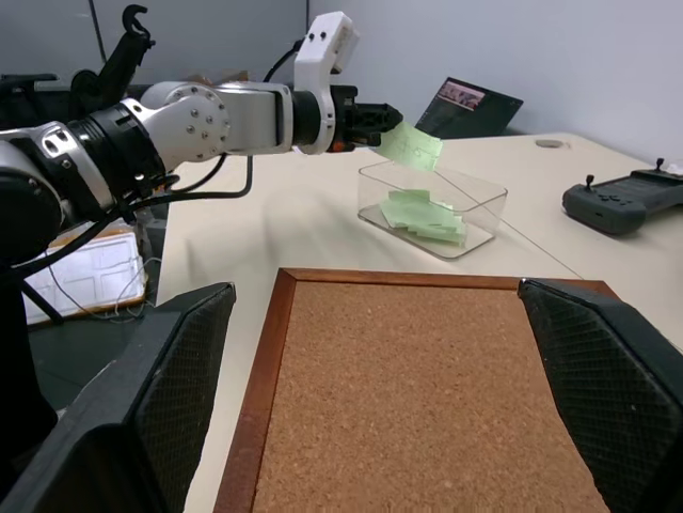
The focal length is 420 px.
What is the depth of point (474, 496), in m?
0.21
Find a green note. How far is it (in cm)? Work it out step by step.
Pixel: (414, 145)
Endpoints: (401, 163), (417, 128)
Apparent size = sqrt((417 - 401)^2 + (163 - 128)^2) = 38 px
True size ≈ 3.9 cm
Depth = focal length * true size / apparent size = 420 * 3.9 / 38 = 43.1 cm
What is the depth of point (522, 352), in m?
0.30
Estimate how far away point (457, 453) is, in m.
0.23
